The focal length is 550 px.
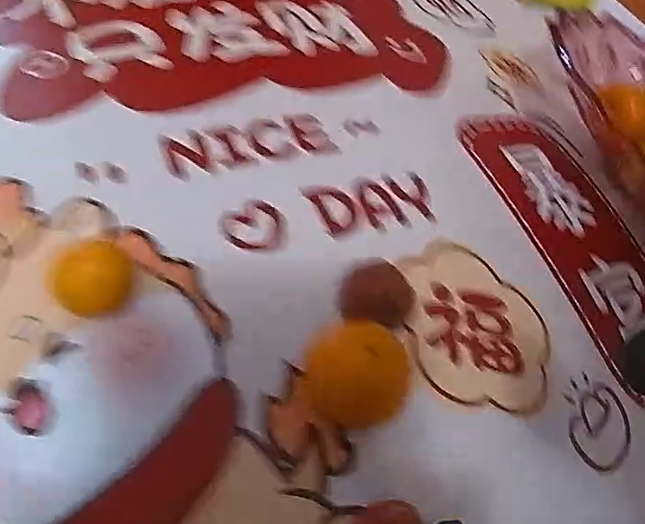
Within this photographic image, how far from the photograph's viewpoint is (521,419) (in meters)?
0.226

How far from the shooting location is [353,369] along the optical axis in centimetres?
18.4

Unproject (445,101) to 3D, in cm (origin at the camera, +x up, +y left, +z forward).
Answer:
(10.9, -8.5, 35.5)

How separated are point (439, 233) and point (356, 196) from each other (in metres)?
0.046

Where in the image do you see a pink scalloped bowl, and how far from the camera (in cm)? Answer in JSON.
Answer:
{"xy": [576, 40], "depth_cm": 36.5}

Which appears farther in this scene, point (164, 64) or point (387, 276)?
point (164, 64)

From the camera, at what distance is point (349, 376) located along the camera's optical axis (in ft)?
0.602

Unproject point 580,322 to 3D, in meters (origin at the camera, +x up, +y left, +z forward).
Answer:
(-0.025, -0.138, 0.268)

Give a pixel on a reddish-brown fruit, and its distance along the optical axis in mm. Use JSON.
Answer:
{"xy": [374, 293], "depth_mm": 217}

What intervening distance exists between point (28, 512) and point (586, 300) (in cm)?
28.4

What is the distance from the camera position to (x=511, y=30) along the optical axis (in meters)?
0.463

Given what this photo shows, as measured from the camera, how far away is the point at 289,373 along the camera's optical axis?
0.214 metres

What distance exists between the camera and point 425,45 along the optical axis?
399 millimetres

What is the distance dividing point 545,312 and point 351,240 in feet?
0.345

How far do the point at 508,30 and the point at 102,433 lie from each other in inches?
18.63

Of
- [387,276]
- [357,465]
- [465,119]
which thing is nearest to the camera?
[357,465]

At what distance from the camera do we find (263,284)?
236 mm

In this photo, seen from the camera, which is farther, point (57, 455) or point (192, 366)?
point (192, 366)

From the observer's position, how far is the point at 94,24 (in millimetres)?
343
